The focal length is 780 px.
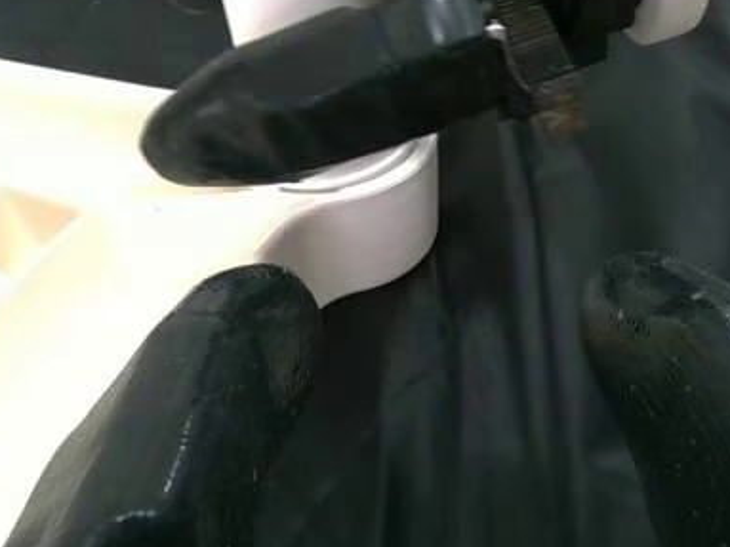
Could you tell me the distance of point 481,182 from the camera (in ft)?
0.886

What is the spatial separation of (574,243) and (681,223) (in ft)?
0.120

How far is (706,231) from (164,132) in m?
0.179

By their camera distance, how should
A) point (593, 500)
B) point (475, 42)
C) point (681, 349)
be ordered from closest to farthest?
point (681, 349) → point (475, 42) → point (593, 500)

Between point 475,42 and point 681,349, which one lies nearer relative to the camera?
point 681,349

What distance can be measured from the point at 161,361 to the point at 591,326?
5.4cm

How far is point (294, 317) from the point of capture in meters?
0.090

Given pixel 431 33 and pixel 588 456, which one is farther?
pixel 588 456

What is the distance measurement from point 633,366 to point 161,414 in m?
0.050

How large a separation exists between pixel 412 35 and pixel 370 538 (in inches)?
4.62

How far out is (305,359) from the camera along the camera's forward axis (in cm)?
11.4

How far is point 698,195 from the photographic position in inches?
10.06

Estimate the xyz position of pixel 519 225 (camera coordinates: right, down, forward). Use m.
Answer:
(0.050, -0.015, 0.251)

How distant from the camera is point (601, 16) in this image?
5.16 inches

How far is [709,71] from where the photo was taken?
30.8cm

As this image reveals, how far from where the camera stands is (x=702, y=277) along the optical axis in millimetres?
83

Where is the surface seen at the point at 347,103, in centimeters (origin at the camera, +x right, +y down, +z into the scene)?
(-0.3, -2.8, 12.8)

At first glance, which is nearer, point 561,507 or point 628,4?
point 628,4

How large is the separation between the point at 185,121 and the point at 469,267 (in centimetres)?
12.3

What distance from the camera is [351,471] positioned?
0.645ft

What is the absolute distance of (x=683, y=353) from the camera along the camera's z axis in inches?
2.83

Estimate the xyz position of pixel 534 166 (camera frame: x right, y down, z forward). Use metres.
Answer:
(0.060, -0.038, 0.272)

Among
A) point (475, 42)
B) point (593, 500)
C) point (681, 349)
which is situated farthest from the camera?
point (593, 500)
